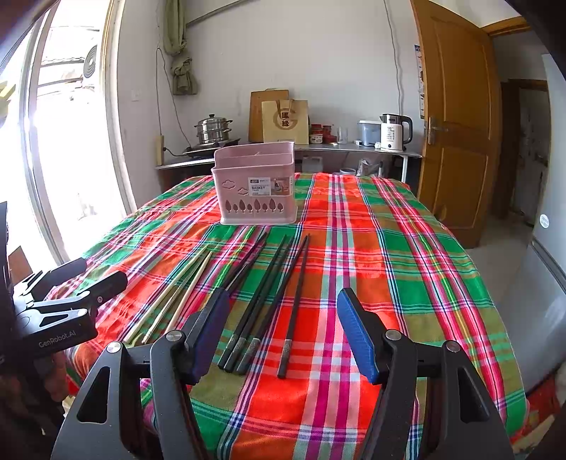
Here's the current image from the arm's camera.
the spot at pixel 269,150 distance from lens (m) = 0.417
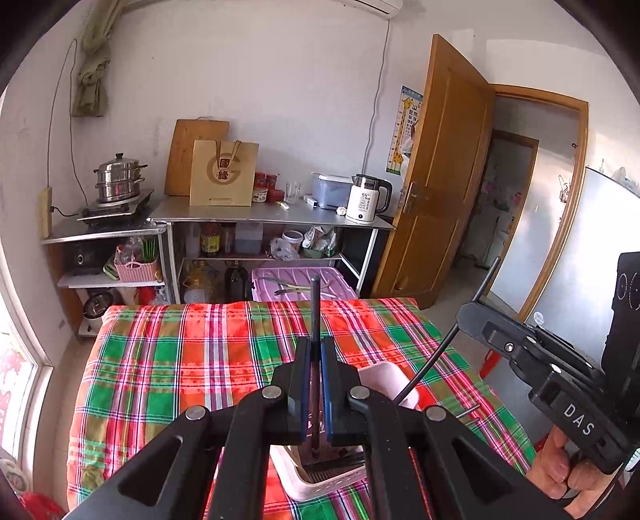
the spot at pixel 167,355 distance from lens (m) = 0.354
